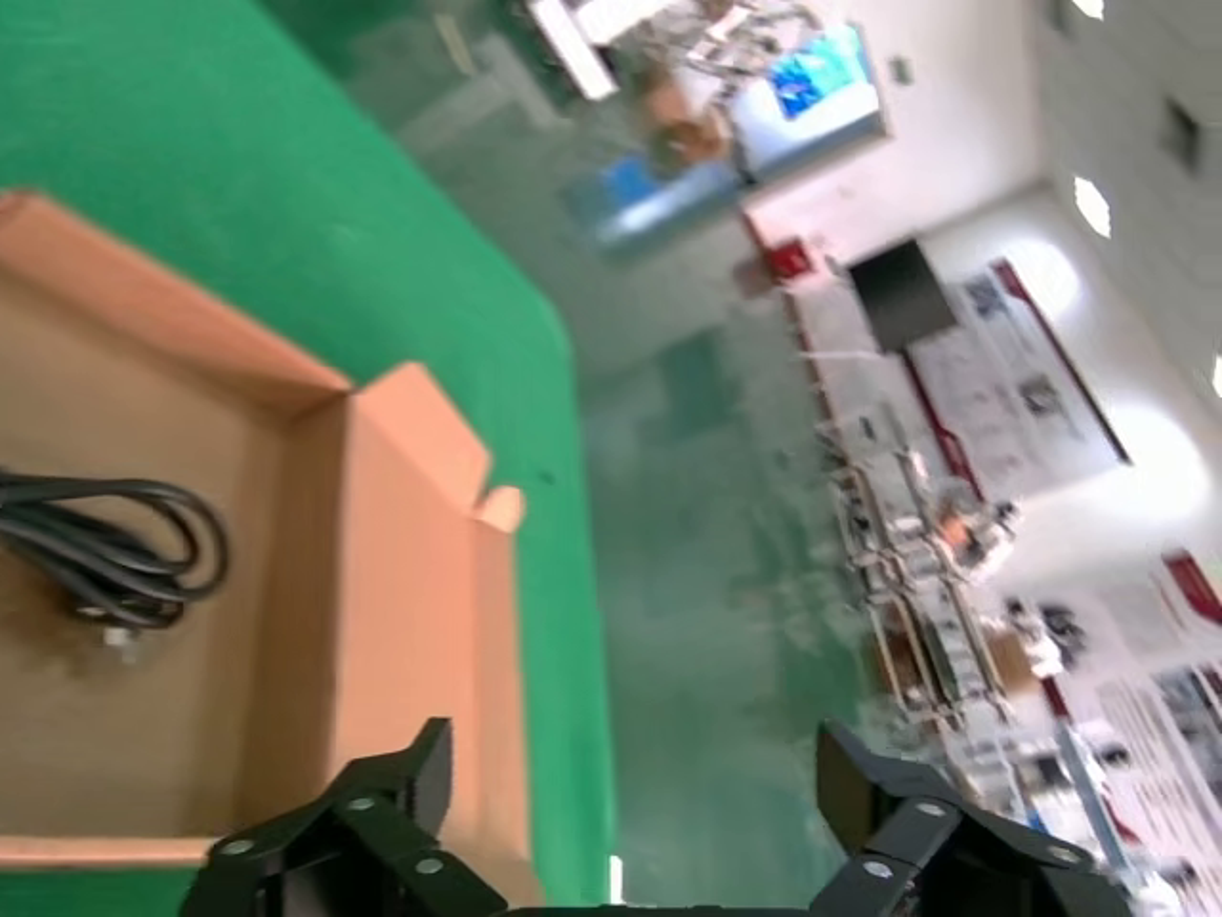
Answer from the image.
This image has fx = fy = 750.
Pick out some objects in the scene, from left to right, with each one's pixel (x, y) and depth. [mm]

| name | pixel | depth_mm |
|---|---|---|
| black coiled cable | [113, 577] | 288 |
| brown cardboard box | [369, 595] | 399 |
| red box | [789, 260] | 6914 |
| black monitor | [904, 302] | 6078 |
| brown cardboard box | [1005, 646] | 4452 |

